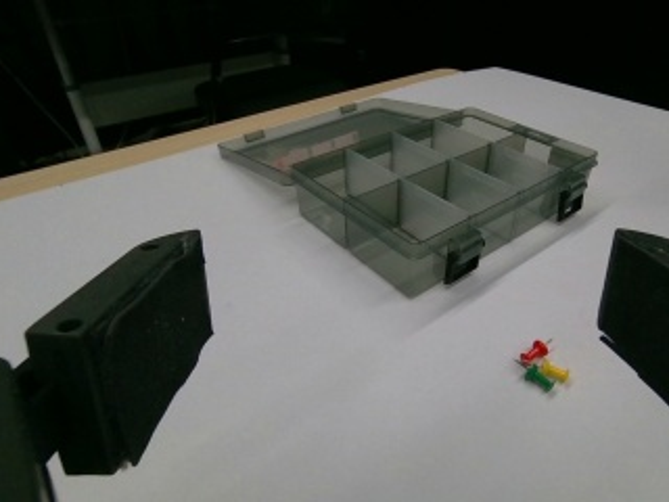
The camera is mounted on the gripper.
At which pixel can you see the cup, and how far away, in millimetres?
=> Cup not found
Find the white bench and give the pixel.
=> (279,398)
